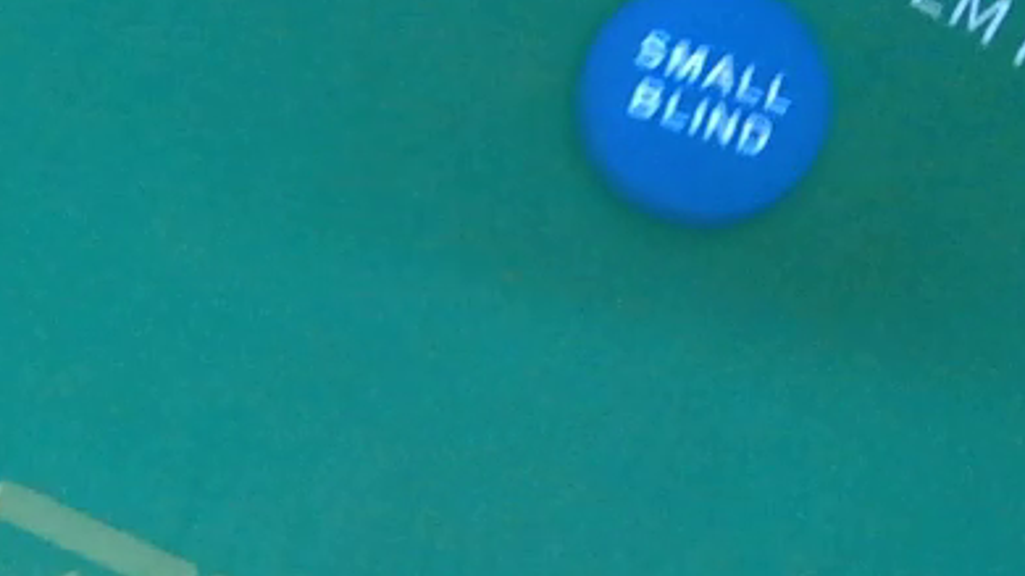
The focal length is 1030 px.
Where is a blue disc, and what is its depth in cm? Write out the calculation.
Location: (705, 82)
Edges: (579, 101), (829, 101)
Size in the image = 829 − 579 = 250 px
Real size ≈ 4.9 cm
Distance = focal length × real size ÷ size in the image = 1030 × 4.9 ÷ 250 = 20.2 cm
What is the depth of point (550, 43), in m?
0.20
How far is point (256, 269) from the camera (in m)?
0.20
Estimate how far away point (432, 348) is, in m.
0.20
